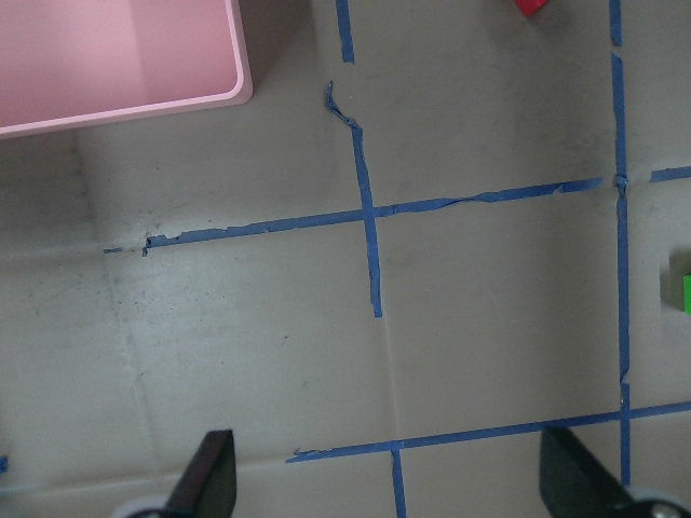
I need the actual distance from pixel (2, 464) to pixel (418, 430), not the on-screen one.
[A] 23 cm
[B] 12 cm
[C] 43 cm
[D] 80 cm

[C]

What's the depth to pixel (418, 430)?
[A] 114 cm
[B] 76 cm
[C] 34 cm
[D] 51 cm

[D]

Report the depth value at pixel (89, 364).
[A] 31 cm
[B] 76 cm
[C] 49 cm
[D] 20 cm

[C]

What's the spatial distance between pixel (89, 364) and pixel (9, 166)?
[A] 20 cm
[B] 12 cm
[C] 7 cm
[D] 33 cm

[A]

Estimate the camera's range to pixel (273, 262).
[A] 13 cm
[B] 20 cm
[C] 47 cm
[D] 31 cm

[C]

